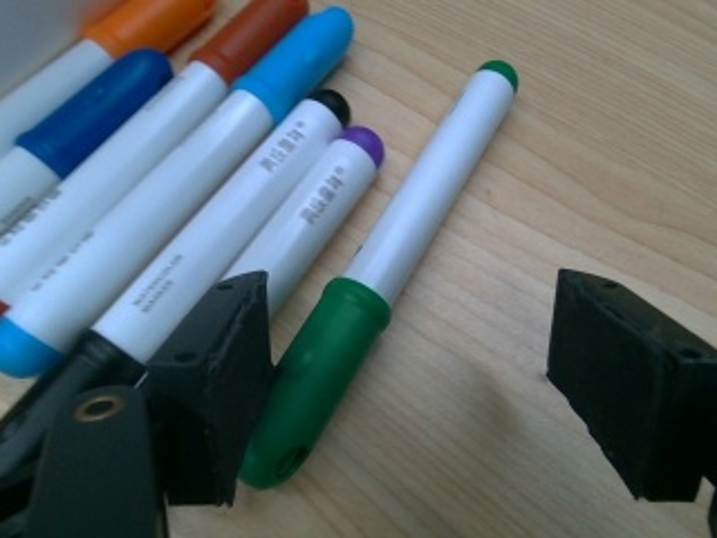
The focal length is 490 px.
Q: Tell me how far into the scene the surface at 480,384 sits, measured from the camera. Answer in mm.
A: Close to 120 mm.
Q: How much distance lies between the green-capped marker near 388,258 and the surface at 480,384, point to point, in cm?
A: Straight line: 3.9 cm.
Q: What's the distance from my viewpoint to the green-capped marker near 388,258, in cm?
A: Estimated at 11.8 cm.
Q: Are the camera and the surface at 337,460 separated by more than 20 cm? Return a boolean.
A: False
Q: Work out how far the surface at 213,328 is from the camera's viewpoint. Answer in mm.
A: It's roughly 71 mm from the lens.
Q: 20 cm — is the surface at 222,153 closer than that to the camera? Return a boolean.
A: True
